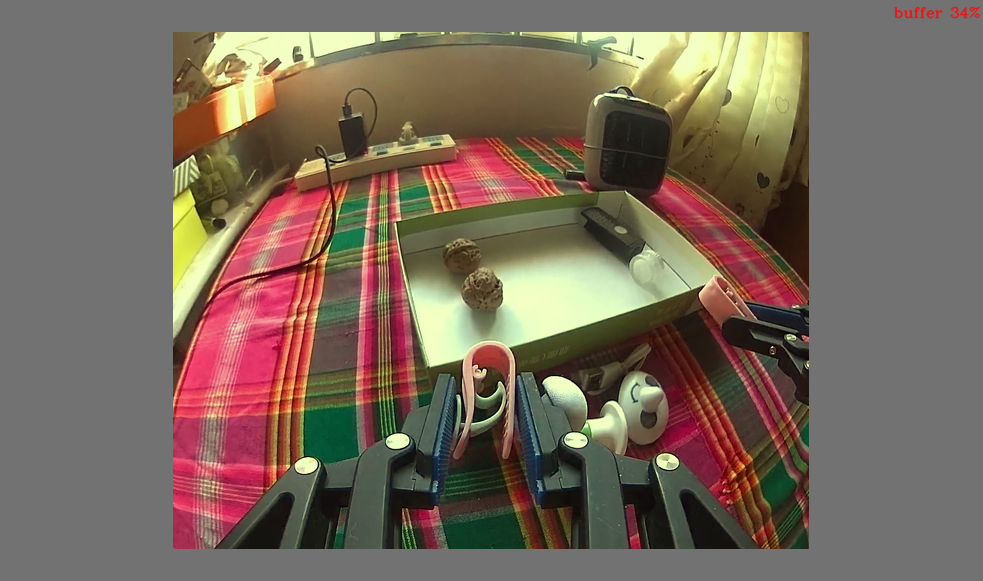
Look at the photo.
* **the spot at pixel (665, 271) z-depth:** 25cm
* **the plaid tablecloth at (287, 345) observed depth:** 19cm
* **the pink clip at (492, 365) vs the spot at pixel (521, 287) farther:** the spot at pixel (521, 287)
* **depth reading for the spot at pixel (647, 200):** 37cm
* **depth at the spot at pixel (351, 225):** 30cm
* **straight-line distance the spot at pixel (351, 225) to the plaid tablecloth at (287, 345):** 16cm
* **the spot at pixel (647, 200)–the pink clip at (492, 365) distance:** 36cm
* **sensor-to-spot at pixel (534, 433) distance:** 8cm
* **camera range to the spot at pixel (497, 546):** 11cm
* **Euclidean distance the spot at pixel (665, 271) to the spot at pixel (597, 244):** 7cm
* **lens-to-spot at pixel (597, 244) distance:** 28cm
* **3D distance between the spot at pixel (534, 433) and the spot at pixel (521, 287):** 16cm
